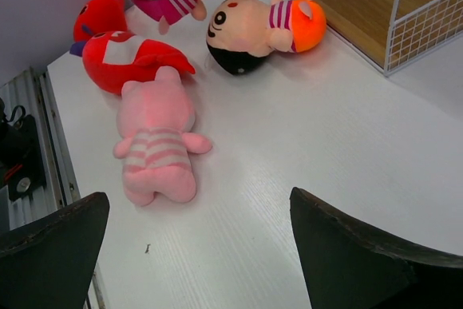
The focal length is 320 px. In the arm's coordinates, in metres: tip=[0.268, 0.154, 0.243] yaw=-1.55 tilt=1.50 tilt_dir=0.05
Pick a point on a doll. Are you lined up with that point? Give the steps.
Doll: at (247, 28)
Where the gripper would land if it went straight down: (275, 294)
Error right in the image ≈ 0.019 m (as if seen from straight overhead; perspective puts the point's pixel left of the landing spot)
Error up in the image ≈ 0.318 m
Image right, in the arm's axes = (cos(yaw), sin(yaw)) = (cos(-1.55), sin(-1.55)) = (0.021, -1.000)
Image up, in the arm's axes = (-sin(yaw), cos(yaw)) = (1.000, 0.021)
Move = error right * image right + error up * image up = 0.019 * (0.021, -1.000) + 0.318 * (1.000, 0.021) = (0.318, -0.012) m
New position = tip + move = (0.268, 0.154) + (0.318, -0.012) = (0.586, 0.142) m
Distance to move = sqrt(0.318^2 + (-0.012)^2) = 0.318 m
Lined up (within 0.02 m)? 0.318 >= 0.02, so no
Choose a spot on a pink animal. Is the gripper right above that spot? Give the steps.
Pink animal: at (156, 112)
Where the gripper would land if it went straight down: (275, 294)
Error right in the image ≈ -0.116 m
Error up in the image ≈ 0.220 m
Image right, in the arm's axes = (cos(yaw), sin(yaw)) = (cos(-1.55), sin(-1.55)) = (0.021, -1.000)
Image up, in the arm's axes = (-sin(yaw), cos(yaw)) = (1.000, 0.021)
Move = error right * image right + error up * image up = -0.116 * (0.021, -1.000) + 0.220 * (1.000, 0.021) = (0.218, 0.121) m
New position = tip + move = (0.268, 0.154) + (0.218, 0.121) = (0.486, 0.275) m
Distance to move = sqrt(0.218^2 + 0.121^2) = 0.249 m
Lined up (within 0.02 m)? 0.249 >= 0.02, so no
